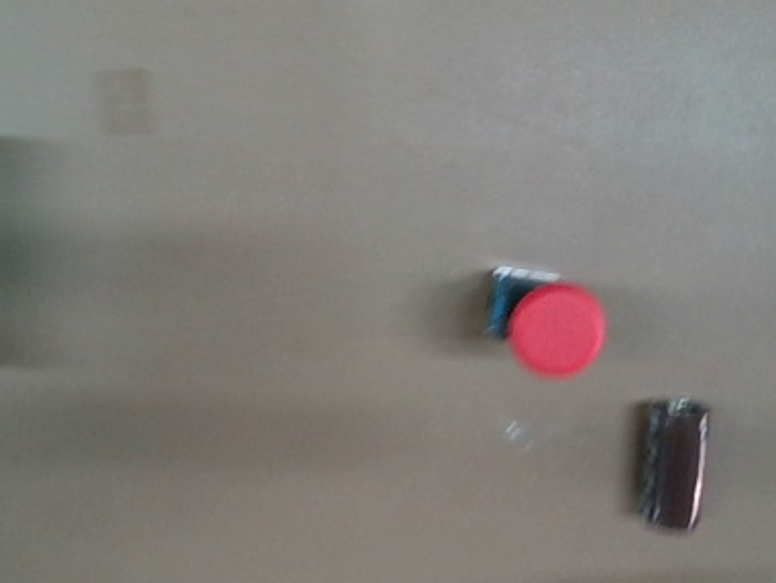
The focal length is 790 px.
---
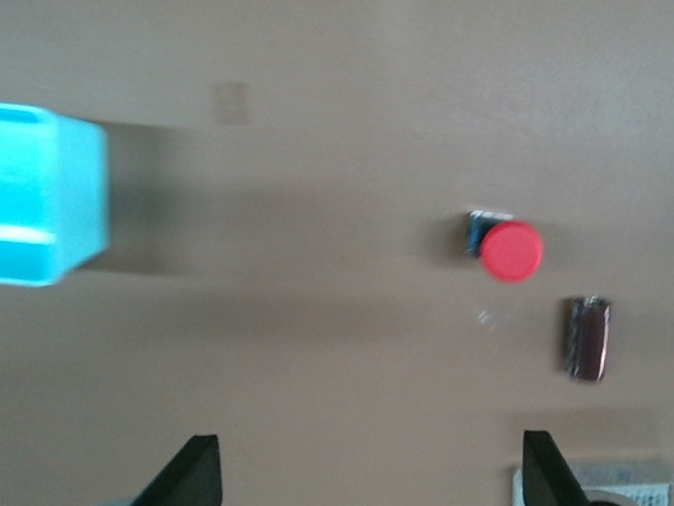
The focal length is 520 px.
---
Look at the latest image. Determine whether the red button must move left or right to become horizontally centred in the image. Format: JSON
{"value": "left"}
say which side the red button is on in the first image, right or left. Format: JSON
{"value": "right"}
